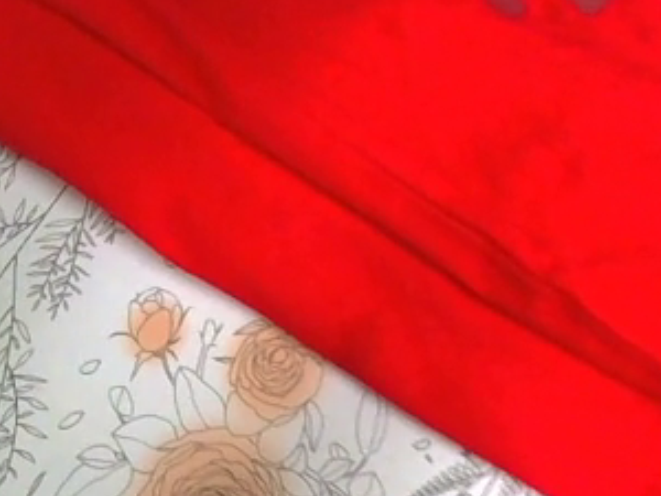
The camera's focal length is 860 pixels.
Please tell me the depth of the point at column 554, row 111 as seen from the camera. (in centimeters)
25.5cm
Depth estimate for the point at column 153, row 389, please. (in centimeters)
24.8cm
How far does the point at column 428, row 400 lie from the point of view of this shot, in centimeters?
23.2cm
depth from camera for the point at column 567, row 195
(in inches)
9.6in
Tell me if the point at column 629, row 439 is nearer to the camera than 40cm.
Yes
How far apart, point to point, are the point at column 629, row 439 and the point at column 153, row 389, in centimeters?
13.2cm
